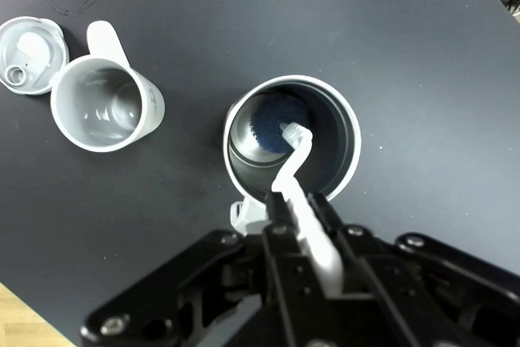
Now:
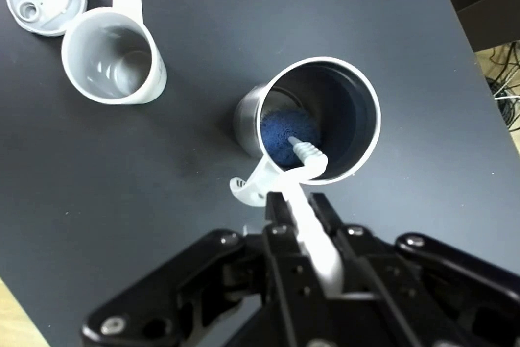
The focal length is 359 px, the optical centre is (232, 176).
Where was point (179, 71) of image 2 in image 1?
[174, 92]
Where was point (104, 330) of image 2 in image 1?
on the gripper
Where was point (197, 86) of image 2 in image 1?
[196, 102]
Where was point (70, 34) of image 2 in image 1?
[56, 90]
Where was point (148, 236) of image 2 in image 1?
hidden
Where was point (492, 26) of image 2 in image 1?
out of view
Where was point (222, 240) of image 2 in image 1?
on the gripper
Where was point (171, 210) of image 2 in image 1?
[203, 231]
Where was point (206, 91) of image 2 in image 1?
[206, 105]
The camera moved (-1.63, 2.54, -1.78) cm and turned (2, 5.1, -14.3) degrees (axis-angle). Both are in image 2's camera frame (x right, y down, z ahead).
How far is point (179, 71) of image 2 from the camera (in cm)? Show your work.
Match in image 1: (174, 92)
Lens distortion: small
Corrected for the turn = (174, 92) rotated by (-2, -5.1, 14.3) degrees = (163, 88)
Disparity in y = 88 - 71 = 17 px
Pixels from centre = 88 - 176 = -88 px
Depth = (focal length * move down - pixels from centre * move ahead) / disparity = (359 * 2.54 - (-88) * (-1.78)) / 17 = (911.86 - 156.64) / 17 = 755.22 / 17 = 44.4 cm
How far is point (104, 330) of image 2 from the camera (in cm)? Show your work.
Match in image 1: it moves with the camera, so can't triangulate
Depth ≈ 8.1 cm
